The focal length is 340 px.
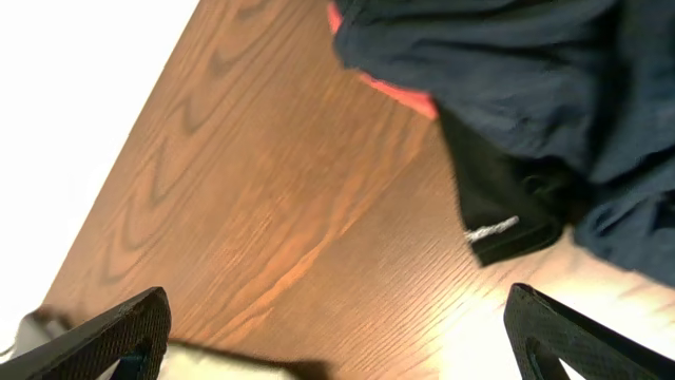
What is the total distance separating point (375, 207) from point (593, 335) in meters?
0.313

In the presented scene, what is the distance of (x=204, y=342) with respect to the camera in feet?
1.675

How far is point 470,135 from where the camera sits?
31.9 cm

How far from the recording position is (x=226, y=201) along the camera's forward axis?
18.29 inches

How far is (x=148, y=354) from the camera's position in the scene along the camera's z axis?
8.5 cm

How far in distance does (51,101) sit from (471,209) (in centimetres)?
54.7

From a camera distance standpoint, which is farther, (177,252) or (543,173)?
(177,252)

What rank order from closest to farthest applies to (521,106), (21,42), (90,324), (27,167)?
1. (90,324)
2. (521,106)
3. (21,42)
4. (27,167)

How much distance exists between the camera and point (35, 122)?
1.523ft

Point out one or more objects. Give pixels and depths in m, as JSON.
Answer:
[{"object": "navy garment", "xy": [506, 63], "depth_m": 0.269}]

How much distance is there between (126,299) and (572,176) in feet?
2.154

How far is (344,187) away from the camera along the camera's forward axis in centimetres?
39.2

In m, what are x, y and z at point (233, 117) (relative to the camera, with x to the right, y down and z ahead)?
(-0.131, -0.092, 0.444)

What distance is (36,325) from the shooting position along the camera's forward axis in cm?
67.6

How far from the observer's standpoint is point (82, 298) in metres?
0.629

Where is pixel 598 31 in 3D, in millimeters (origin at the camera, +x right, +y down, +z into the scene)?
(200, -119, 257)

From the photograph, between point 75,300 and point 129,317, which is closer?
point 129,317

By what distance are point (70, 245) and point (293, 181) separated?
1.702 ft
